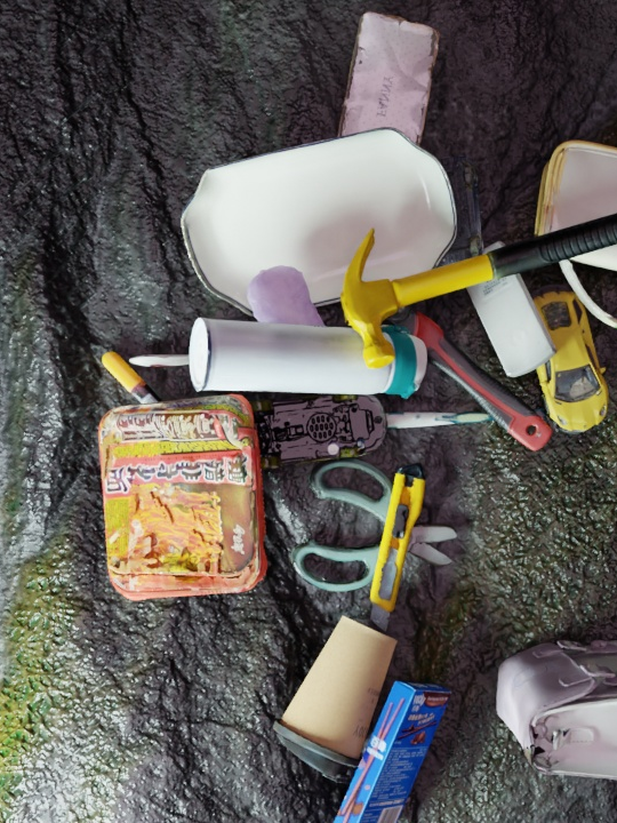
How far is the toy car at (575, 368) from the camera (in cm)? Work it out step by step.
Edges: (549, 288), (586, 431)
Physical span parallel to the image plane ≈ 15.2 cm
Span in the image = √((586 − 549)² + (431 − 288)²) = 148 px
Focal length ≈ 1050 px
Depth = focal length × physical span / span in the image = 1050 × 15.2 / 148 = 107.8 cm
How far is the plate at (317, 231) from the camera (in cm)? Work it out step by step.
Edges: (187, 253), (453, 194)
Physical span parallel to the image plane ≈ 26.9 cm
Span in the image = √((453 − 187)² + (253 − 194)²) = 272 px
Depth = focal length × physical span / span in the image = 1050 × 26.9 / 272 = 103.8 cm
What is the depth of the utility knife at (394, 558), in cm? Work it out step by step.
Edges: (413, 464), (378, 628)
Physical span parallel to the image plane ≈ 16.8 cm
Span in the image = √((413 − 378)² + (628 − 464)²) = 168 px
Depth = focal length × physical span / span in the image = 1050 × 16.8 / 168 = 105.0 cm
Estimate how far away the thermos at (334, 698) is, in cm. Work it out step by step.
Edges: (386, 633), (305, 763)
Physical span parallel to the image plane ≈ 15.0 cm
Span in the image = √((386 − 305)² + (763 − 633)²) = 153 px
Depth = focal length × physical span / span in the image = 1050 × 15.0 / 153 = 102.9 cm
